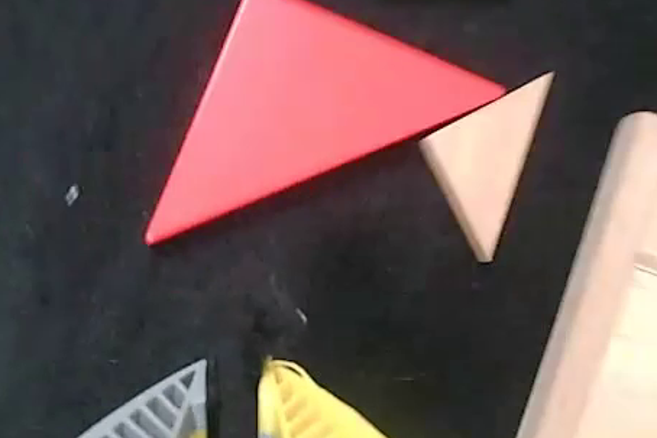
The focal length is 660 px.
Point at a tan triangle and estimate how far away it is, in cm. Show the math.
Position in the image: (489, 161)
Edges: (425, 137), (521, 169)
Apparent span = sqrt((521 - 425)**2 + (169 - 137)**2) = 101 px
Real span ~ 2.4 cm
Depth = focal length * real span / apparent span = 660 * 2.4 / 101 = 15.7 cm
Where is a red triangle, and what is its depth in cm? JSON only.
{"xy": [307, 110], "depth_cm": 15.5}
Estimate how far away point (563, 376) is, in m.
0.17
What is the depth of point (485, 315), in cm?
16.6
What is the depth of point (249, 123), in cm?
15.5
